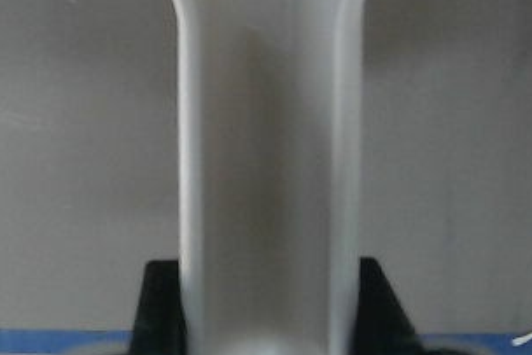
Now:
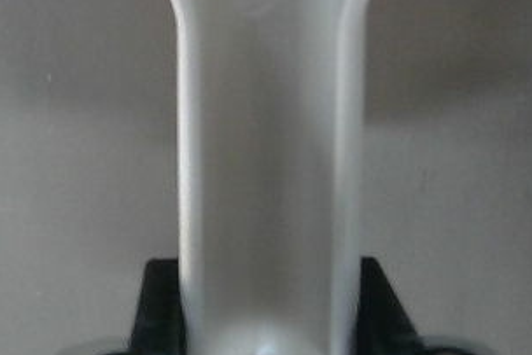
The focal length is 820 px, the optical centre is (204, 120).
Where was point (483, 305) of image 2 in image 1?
[471, 187]
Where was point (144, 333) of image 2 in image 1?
on the gripper
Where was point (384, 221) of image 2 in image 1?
[377, 114]
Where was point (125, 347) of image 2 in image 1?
on the gripper
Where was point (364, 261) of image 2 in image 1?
on the gripper
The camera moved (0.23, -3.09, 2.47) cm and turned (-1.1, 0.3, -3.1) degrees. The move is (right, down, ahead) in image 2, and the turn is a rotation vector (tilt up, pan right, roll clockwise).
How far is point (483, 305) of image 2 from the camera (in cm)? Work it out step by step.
Match in image 1: (471, 187)
Lens distortion: small
Corrected for the turn = (471, 187) rotated by (1.1, -0.3, 3.1) degrees = (462, 185)
Shift in y = 185 - 305 = -120 px
Pixels from centre = 185 - 120 = 65 px
Depth = (focal length · move down - pixels from centre · move ahead) / shift = (820 · (-3.09) - 65 · 2.47) / (-120) = (-2533.8 - 160.55) / (-120) = -2694.35 / (-120) = 22.5 cm
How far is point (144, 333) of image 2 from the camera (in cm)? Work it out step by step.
Match in image 1: it moves with the camera, so can't triangulate
Depth ≈ 12.6 cm
